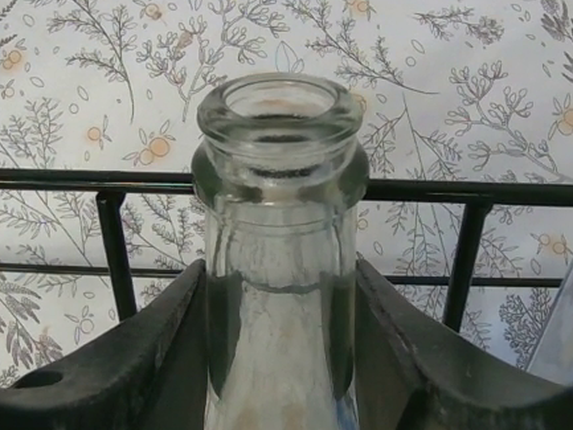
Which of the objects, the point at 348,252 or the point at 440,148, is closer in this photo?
the point at 348,252

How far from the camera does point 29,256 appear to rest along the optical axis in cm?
34.1

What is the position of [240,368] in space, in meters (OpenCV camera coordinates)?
(-0.010, 0.034, 0.128)

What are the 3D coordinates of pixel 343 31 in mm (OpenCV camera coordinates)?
(36, -116, 360)

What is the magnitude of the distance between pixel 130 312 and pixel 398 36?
0.894 feet

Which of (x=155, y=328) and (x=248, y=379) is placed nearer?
(x=155, y=328)

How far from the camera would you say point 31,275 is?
339mm

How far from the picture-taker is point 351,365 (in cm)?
13.4

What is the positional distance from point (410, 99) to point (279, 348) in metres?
0.26

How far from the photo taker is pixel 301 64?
0.36 metres

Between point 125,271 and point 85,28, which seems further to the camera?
point 85,28

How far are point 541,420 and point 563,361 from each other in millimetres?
100

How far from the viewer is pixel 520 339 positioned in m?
0.32

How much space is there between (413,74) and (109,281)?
0.22m

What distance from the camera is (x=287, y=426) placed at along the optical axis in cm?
13.2

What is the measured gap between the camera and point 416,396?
0.07m

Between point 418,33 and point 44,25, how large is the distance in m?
0.24

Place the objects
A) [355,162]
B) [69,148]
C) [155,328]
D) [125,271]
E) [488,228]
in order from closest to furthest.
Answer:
[155,328]
[355,162]
[125,271]
[488,228]
[69,148]

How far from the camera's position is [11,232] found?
1.130 feet

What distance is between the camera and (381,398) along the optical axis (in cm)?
9.2

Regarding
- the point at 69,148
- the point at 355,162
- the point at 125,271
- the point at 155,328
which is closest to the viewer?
the point at 155,328

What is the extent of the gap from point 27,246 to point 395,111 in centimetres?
23.6

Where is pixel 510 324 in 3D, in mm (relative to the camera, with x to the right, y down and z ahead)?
(125, 61, 320)
